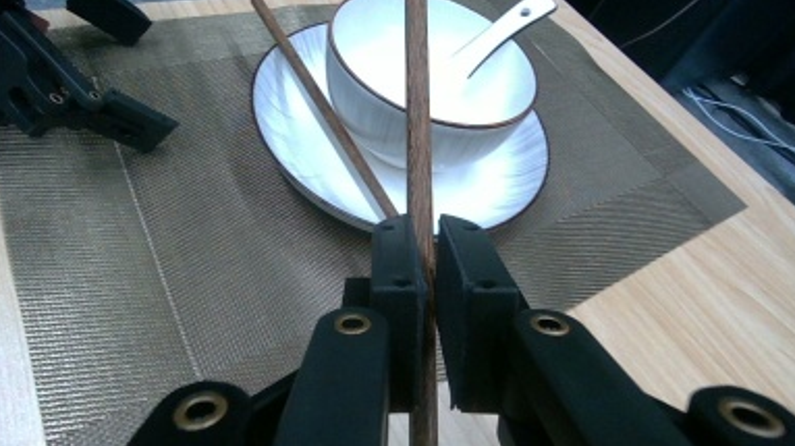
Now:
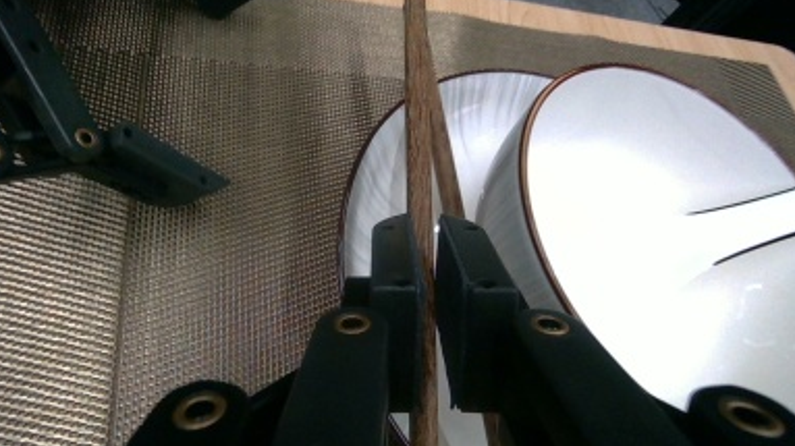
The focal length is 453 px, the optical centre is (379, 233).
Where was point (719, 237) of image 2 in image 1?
[466, 63]
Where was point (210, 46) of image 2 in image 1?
[133, 62]
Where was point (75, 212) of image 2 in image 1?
[86, 170]
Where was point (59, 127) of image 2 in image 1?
[79, 89]
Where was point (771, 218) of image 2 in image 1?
[485, 44]
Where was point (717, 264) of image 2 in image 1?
[469, 78]
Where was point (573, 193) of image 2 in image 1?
[380, 65]
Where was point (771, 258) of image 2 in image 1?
[494, 64]
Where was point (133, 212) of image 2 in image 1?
[123, 162]
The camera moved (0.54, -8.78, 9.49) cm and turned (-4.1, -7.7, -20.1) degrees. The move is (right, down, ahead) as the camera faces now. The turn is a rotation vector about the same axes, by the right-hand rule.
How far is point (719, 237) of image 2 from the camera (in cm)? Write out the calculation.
Match in image 1: (466, 63)
Lens distortion: small
Corrected for the turn = (466, 63) rotated by (4.1, 7.7, 20.1) degrees = (597, 72)
Parallax in y = 72 - 237 = -165 px
Pixels from centre = 72 - 233 = -161 px
Depth = (focal length * move down - pixels from centre * move ahead) / parallax = (453 * (-8.78) - (-161) * 9.49) / (-165) = (-3977.34 - (-1527.89)) / (-165) = -2449.45 / (-165) = 14.8 cm
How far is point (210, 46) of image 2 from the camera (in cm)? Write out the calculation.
Match in image 1: (133, 62)
Lens distortion: small
Corrected for the turn = (133, 62) rotated by (4.1, 7.7, 20.1) degrees = (275, -29)
Parallax in y = -29 - 46 = -75 px
Pixels from centre = -29 - 233 = -262 px
Depth = (focal length * move down - pixels from centre * move ahead) / parallax = (453 * (-8.78) - (-262) * 9.49) / (-75) = (-3977.34 - (-2486.38)) / (-75) = -1490.96 / (-75) = 19.9 cm
